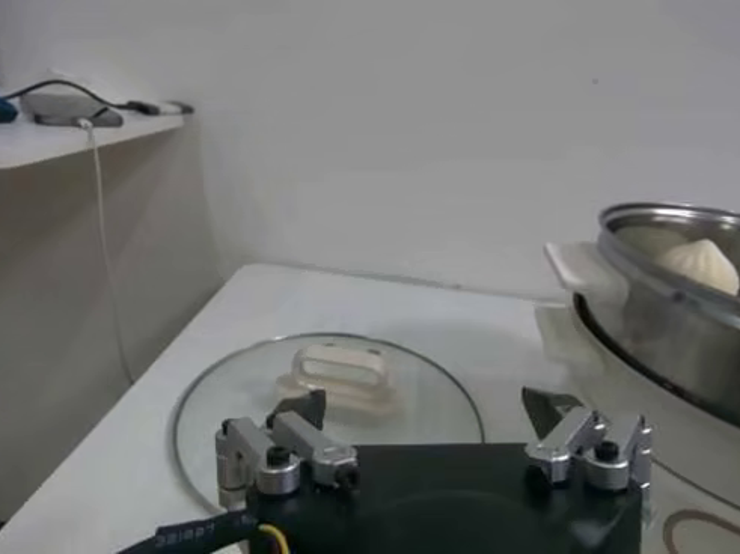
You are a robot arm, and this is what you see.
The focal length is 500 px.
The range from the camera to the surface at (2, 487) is 42.2 inches.
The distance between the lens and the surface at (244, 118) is 28.4 inches.
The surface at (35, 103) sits 21.5 inches from the camera.
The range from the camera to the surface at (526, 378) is 22.0 inches.
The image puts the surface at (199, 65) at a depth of 27.7 inches.
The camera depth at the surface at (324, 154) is 28.6 inches.
